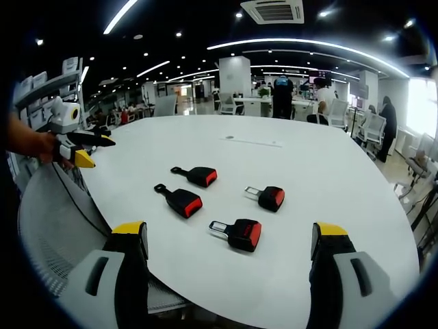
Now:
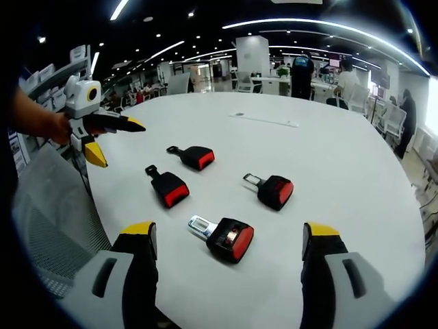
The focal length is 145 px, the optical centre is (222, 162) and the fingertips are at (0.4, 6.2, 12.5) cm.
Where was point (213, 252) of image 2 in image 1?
[233, 246]
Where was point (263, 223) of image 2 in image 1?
[266, 222]
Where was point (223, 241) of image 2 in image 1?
[241, 234]
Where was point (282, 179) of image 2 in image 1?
[275, 188]
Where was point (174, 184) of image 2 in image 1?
[190, 198]
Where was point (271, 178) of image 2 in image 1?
[267, 188]
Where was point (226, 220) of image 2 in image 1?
[240, 220]
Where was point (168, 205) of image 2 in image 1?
[186, 215]
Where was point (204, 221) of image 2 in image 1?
[222, 224]
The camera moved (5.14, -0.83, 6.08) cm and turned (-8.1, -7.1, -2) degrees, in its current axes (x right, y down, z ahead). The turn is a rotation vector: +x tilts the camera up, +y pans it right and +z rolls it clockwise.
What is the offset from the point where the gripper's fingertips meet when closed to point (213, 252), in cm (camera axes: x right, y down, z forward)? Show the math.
Match in image 1: (233, 246)
Lens distortion: significant, but it mostly cancels in the depth
Without the rotation = (233, 246) rotated by (8.1, 7.1, 2) degrees = (248, 222)
Disparity in x = 248 - 213 = 35 px
Pixels from centre = 248 - 222 = 26 px
Depth = (focal length * move right - pixels from centre * move ahead) / disparity = (145 * 5.14 - 26 * 6.08) / 35 = (745.3 - 158.08) / 35 = 587.22 / 35 = 16.8 cm
Right of the camera ~ -1.2 cm
Down from the camera ~ 12.2 cm
Offset = (right, down, depth) - fingertips = (-1.2, 12.2, 16.8) - (0.4, 6.2, 12.5) = (-1.6, 6.0, 4.3) cm
Would the fingertips close on that exact spot? no
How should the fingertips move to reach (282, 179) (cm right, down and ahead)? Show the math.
Match in image 1: (275, 188)
Lens distortion: small
Without the rotation = (275, 188) rotated by (8.1, 7.1, 2) degrees = (295, 170)
Disparity in x = 295 - 282 = 13 px
Pixels from centre = 295 - 222 = 73 px
Depth = (focal length * move right - pixels from centre * move ahead) / disparity = (145 * 5.14 - 73 * 6.08) / 13 = (745.3 - 443.84) / 13 = 301.46 / 13 = 23.2 cm
Right of the camera ~ 10.1 cm
Down from the camera ~ 3.0 cm
Offset = (right, down, depth) - fingertips = (10.1, 3.0, 23.2) - (0.4, 6.2, 12.5) = (9.7, -3.2, 10.7) cm
Would the fingertips close on that exact spot? no
